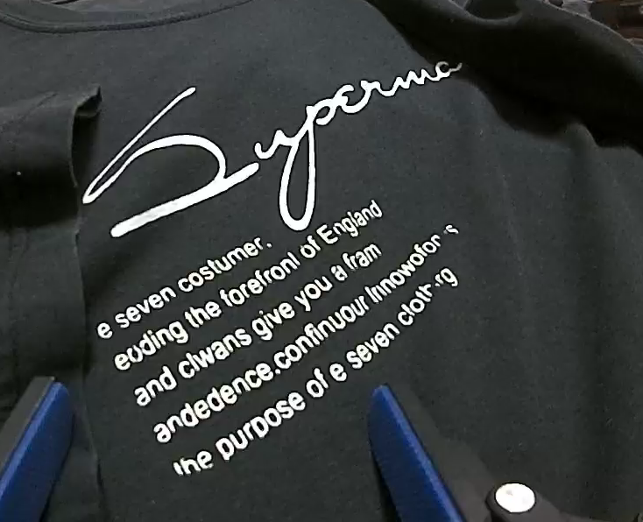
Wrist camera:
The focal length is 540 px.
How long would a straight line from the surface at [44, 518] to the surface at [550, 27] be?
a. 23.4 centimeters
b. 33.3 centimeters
a. 23.4 centimeters
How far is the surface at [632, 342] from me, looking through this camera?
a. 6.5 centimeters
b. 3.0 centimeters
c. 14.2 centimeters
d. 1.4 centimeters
c. 14.2 centimeters
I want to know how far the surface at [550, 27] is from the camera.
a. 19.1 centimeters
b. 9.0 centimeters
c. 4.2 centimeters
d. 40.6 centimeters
a. 19.1 centimeters
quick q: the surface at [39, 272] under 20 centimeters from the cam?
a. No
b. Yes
b. Yes
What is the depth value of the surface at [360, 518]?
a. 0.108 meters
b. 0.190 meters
a. 0.108 meters
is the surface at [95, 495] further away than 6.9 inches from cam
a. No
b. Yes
a. No
